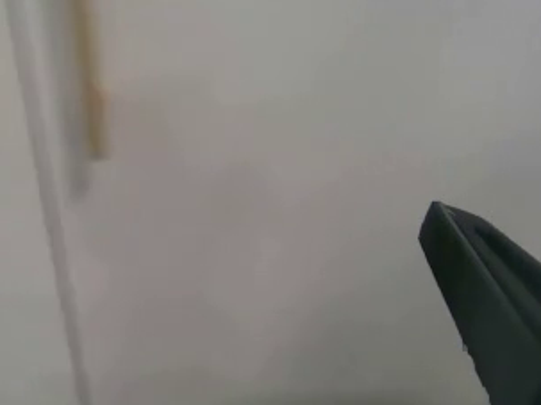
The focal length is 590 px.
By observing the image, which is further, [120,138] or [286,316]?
[286,316]

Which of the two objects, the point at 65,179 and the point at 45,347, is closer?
the point at 65,179

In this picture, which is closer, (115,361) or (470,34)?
(470,34)

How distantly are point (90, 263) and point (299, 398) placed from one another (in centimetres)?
23.0

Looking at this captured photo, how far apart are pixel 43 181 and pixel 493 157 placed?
0.861 ft

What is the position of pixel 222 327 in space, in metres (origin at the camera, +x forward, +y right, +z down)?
(0.429, -0.037, 0.093)

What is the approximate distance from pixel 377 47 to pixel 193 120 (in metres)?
0.100

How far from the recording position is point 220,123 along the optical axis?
325 millimetres

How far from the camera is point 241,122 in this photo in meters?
0.327

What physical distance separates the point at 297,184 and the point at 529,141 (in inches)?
5.18

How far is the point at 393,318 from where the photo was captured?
0.447 meters

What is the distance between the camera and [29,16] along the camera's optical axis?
10.74 inches

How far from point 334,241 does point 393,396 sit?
19.7 cm

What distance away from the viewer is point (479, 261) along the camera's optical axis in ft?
0.385

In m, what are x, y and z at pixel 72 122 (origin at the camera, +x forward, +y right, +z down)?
(0.310, -0.109, -0.044)

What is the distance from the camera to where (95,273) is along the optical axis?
0.379m

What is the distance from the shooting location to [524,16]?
31.6 cm

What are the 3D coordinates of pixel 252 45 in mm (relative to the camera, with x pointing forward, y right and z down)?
(301, -11, -78)

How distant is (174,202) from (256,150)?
2.34 inches

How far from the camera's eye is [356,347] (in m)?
0.464

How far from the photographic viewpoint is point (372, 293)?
1.402 ft
